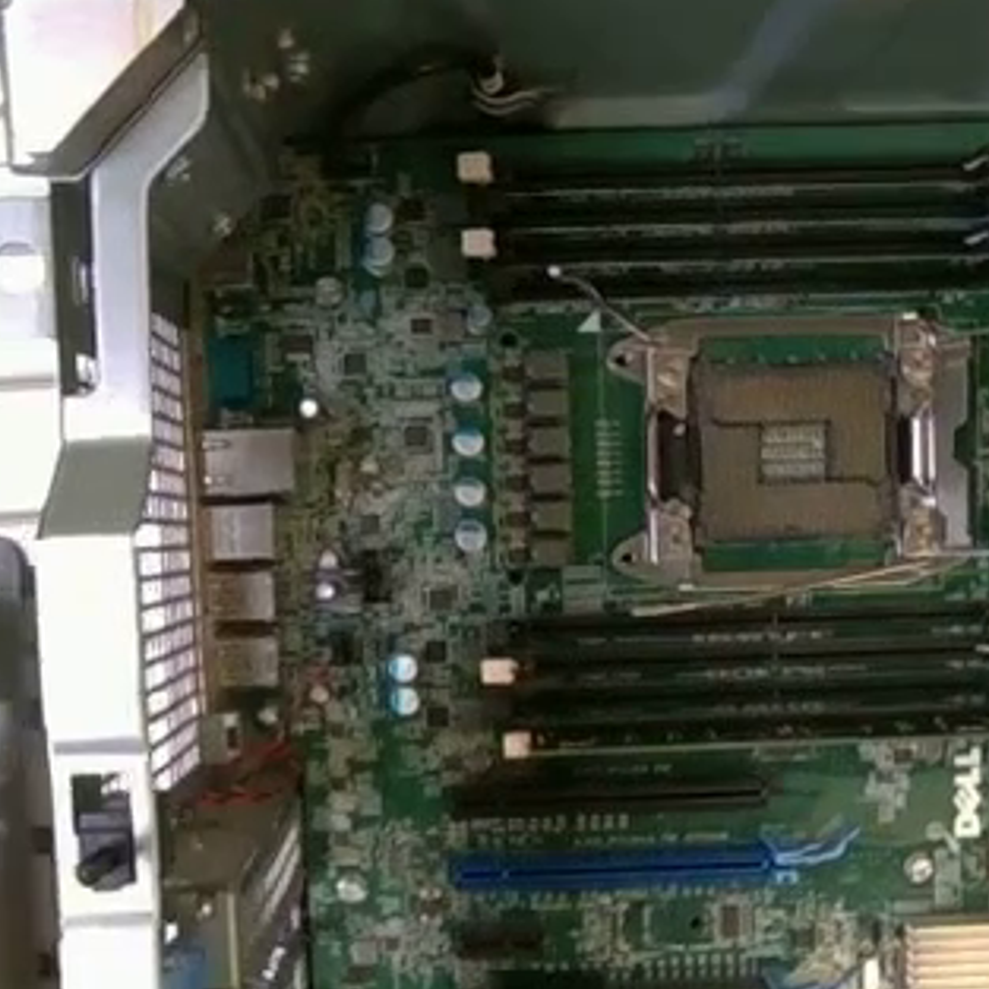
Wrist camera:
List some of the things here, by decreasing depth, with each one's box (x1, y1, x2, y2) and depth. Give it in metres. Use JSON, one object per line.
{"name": "black RAM slot", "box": [446, 765, 768, 822], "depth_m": 0.355}
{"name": "blue expansion slot", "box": [446, 831, 856, 891], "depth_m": 0.353}

